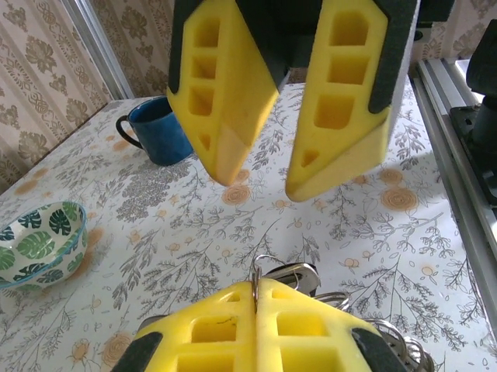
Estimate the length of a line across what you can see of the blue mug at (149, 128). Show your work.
Actual size ≈ 10.9 cm
Opposite edges: (138, 106), (168, 165)
Size in the image = sqrt((168 - 138)^2 + (165 - 106)^2) = 66 px
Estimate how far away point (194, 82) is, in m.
0.108
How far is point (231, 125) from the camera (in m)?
0.111
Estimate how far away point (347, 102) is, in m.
0.088
